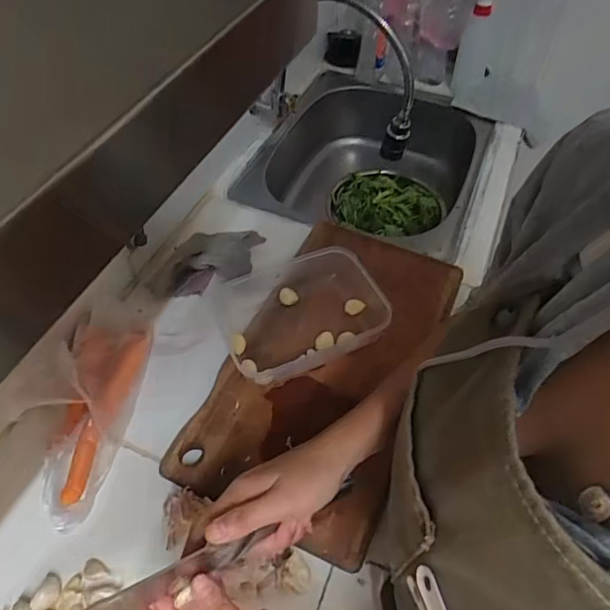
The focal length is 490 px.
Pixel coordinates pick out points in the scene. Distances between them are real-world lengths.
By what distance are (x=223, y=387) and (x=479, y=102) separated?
2.872ft

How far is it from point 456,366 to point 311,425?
271 millimetres

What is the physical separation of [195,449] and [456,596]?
13.35 inches

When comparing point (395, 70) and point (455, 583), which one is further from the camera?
point (395, 70)

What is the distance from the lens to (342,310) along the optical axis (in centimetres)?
63.5

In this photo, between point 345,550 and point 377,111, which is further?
point 377,111

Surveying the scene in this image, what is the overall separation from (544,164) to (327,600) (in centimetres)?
42.6

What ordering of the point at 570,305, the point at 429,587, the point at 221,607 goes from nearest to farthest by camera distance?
the point at 570,305 → the point at 429,587 → the point at 221,607

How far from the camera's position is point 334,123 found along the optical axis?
3.640ft

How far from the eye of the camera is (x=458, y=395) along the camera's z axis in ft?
0.963

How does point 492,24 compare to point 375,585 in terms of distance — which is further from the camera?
point 492,24

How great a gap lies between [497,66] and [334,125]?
14.12 inches

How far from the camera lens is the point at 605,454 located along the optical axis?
0.234 m

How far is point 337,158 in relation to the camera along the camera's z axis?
3.713 feet

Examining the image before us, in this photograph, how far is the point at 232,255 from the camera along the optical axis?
685 millimetres

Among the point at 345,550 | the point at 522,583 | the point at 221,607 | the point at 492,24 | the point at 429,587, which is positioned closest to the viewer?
the point at 522,583

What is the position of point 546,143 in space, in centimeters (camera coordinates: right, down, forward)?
(45.7, -30.6, 91.9)

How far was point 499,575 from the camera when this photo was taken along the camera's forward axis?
24.0 centimetres

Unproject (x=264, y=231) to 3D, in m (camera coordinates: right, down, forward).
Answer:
(-0.062, -0.112, 0.740)

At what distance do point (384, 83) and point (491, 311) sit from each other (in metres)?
0.881

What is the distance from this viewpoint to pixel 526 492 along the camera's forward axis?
212 mm

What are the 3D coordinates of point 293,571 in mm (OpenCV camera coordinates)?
(-11, 252, 460)

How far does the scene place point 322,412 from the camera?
1.825 feet
